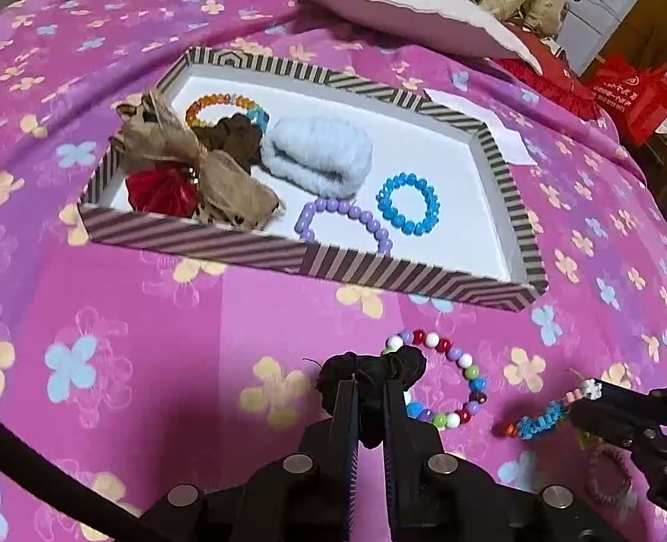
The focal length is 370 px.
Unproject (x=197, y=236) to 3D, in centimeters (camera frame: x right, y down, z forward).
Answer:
(-7.9, -2.0, 20.5)

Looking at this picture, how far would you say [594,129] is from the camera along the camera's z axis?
55.7 centimetres

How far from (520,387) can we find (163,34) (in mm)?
571

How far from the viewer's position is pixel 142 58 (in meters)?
0.30

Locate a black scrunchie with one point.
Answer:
[372, 368]

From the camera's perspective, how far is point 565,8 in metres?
0.88

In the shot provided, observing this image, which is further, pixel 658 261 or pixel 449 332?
pixel 658 261

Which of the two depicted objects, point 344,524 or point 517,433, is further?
point 517,433

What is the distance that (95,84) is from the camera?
0.893ft

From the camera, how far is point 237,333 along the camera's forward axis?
208mm

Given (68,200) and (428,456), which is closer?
(428,456)

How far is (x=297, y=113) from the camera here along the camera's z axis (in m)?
0.34

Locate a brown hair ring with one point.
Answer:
[608, 471]

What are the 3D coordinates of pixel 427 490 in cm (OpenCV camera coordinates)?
(1.9, 4.6, 6.7)

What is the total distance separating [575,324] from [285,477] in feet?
1.06

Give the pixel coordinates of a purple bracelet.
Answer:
(306, 220)

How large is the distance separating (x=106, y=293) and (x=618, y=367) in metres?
0.43

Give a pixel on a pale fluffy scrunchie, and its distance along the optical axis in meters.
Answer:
(318, 154), 0.260 meters

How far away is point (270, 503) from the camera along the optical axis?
0.199ft

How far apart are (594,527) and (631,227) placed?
62.0 centimetres

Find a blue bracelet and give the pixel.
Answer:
[381, 199]

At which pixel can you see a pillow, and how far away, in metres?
[408, 12], 0.438 metres

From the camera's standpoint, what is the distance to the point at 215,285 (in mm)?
221
